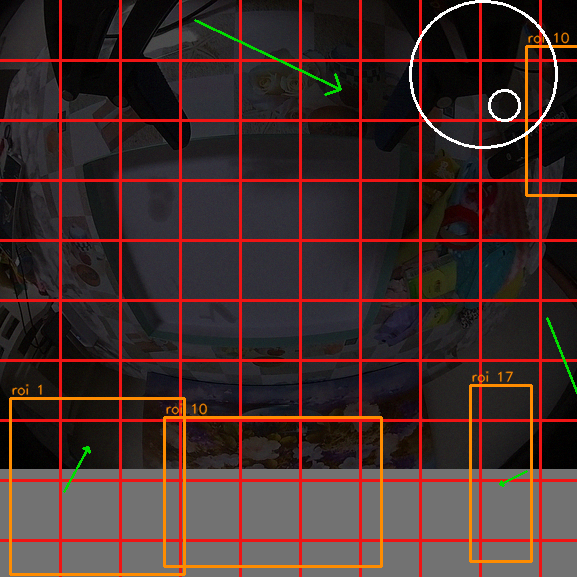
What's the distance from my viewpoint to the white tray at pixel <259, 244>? 0.212 m from the camera.
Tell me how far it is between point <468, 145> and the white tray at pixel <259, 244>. 0.268 m
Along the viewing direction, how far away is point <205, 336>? Roughly 0.242 m.
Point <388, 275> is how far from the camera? Depth: 0.207 m.
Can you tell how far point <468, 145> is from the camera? That's 0.186 m.
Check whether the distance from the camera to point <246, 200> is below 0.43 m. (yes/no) yes
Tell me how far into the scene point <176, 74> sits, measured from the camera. Roughly 0.147 m.
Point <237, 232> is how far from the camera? The depth is 0.206 m.
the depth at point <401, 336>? It's about 0.251 m away.
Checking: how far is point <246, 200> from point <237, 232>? My estimate is 0.033 m.
